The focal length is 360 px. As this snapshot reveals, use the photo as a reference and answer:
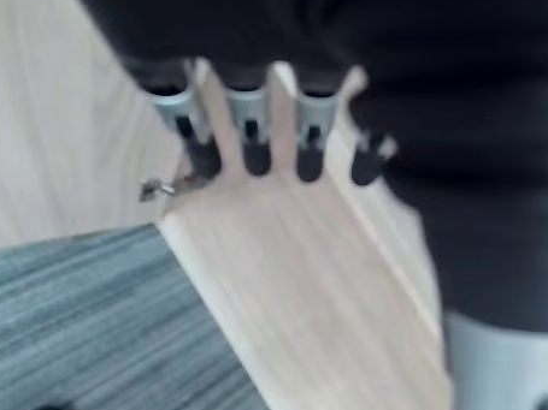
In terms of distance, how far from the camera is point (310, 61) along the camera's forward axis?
73mm

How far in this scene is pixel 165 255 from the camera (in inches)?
25.39

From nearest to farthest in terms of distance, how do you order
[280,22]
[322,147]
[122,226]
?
[280,22]
[322,147]
[122,226]

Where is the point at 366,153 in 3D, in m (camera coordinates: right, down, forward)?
(0.030, -0.017, 0.118)

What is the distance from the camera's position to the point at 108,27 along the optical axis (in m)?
0.079

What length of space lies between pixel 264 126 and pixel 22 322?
54.9 centimetres

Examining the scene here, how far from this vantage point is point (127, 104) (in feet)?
1.084

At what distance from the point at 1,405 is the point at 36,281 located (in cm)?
16.6

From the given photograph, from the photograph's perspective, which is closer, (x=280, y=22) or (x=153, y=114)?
(x=280, y=22)

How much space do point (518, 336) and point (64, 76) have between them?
0.315 meters

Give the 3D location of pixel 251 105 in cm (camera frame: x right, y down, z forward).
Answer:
(-0.7, -3.4, 13.3)

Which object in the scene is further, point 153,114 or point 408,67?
point 153,114

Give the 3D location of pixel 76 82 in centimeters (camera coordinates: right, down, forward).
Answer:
(-14.1, -8.7, 29.1)

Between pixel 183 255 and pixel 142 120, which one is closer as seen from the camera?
pixel 142 120

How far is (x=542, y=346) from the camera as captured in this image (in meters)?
0.039

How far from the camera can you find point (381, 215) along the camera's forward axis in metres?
0.262

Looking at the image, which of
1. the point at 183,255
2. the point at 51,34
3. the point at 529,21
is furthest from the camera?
the point at 183,255

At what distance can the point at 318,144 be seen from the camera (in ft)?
0.452

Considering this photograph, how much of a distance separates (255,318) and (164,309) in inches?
5.93

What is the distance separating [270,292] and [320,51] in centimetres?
58.2

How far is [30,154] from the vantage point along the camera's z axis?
351 millimetres

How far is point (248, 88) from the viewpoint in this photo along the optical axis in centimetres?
12.1

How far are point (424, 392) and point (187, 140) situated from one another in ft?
2.340
